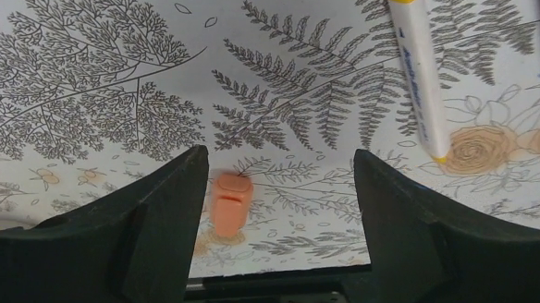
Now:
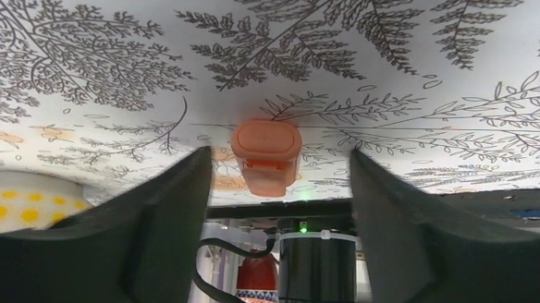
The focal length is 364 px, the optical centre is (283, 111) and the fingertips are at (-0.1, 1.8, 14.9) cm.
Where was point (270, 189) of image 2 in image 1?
[231, 227]
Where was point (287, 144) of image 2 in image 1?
[245, 188]
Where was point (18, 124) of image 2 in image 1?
[71, 165]
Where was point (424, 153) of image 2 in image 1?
[324, 215]
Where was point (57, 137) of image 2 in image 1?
[88, 180]
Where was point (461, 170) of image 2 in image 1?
[349, 235]
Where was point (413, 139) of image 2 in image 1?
[316, 200]
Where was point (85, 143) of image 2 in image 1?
[104, 189]
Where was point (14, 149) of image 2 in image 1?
[42, 191]
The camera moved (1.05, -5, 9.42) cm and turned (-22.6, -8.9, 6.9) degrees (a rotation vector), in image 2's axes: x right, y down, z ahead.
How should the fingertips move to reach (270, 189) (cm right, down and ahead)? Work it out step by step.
Same point in image 1: (231, 227)
Lens distortion: small
Without the rotation = (231, 227) rotated by (22.6, 8.9, -6.9) degrees = (295, 81)
Disparity in y = 81 − 189 = -108 px
Pixels from centre = 81 − 111 = -30 px
Depth = (focal length × move down − pixels from centre × move ahead) ÷ disparity = (364 × (-5) − (-30) × 9.42) ÷ (-108) = (-1820 − (-282.6)) ÷ (-108) = -1537.4 ÷ (-108) = 14.2 cm
Right of the camera = (x − centre x) × depth ÷ focal length = (270 − 283) × 14.2 ÷ 364 = -0.5 cm
Down from the camera = (y − centre y) × depth ÷ focal length = (189 − 111) × 14.2 ÷ 364 = 3.0 cm
From the fingertips = (right, down, depth) − fingertips = (-0.5, 3.0, 14.2) − (-0.1, 1.8, 14.9) = (-0.4, 1.2, -0.7) cm
Between the fingers? yes
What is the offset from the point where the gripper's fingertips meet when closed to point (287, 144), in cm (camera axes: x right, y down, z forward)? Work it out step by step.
Same point in image 1: (245, 188)
Lens distortion: small
Without the rotation = (245, 188) rotated by (22.6, 8.9, -6.9) degrees = (303, 43)
Disparity in y = 43 − 144 = -101 px
Pixels from centre = 43 − 111 = -68 px
Depth = (focal length × move down − pixels from centre × move ahead) ÷ disparity = (364 × (-5) − (-68) × 9.42) ÷ (-101) = (-1820 − (-640.56)) ÷ (-101) = -1179.44 ÷ (-101) = 11.7 cm
Right of the camera = (x − centre x) × depth ÷ focal length = (287 − 283) × 11.7 ÷ 364 = 0.1 cm
Down from the camera = (y − centre y) × depth ÷ focal length = (144 − 111) × 11.7 ÷ 364 = 1.1 cm
From the fingertips = (right, down, depth) − fingertips = (0.1, 1.1, 11.7) − (-0.1, 1.8, 14.9) = (0.2, -0.7, -3.2) cm
Between the fingers? no
